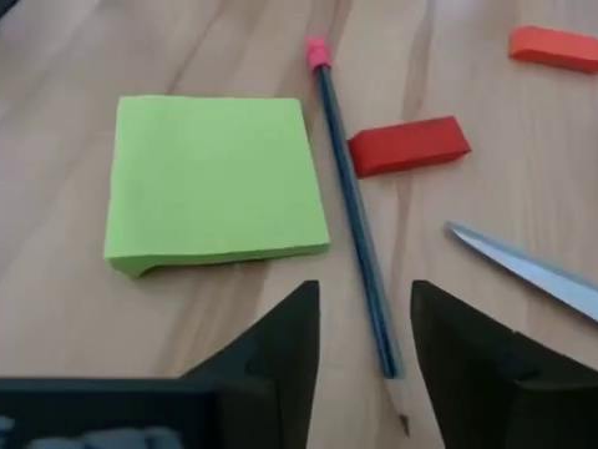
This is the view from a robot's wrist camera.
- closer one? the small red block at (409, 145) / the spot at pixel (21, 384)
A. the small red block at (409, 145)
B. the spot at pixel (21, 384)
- B
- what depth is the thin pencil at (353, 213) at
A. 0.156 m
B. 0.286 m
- A
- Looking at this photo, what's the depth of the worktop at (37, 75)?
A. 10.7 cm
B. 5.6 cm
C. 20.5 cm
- C
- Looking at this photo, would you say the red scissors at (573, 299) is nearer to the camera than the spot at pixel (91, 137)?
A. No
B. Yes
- B
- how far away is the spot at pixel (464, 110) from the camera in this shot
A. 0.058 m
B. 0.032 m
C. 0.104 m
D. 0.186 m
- D
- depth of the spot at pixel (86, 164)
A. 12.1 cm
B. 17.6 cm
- B
